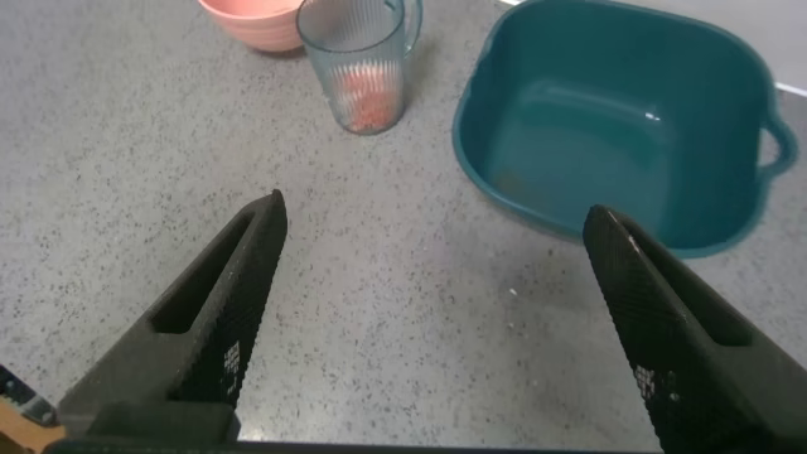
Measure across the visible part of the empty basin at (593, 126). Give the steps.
Actual size ≈ 22.3 cm
Edge pixels: (463, 93), (795, 161)
Apparent size = sqrt((795 - 463)^2 + (161 - 93)^2) = 339 px
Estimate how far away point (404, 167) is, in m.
0.37
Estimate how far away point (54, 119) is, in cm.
43.1
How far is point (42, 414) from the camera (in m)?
0.30
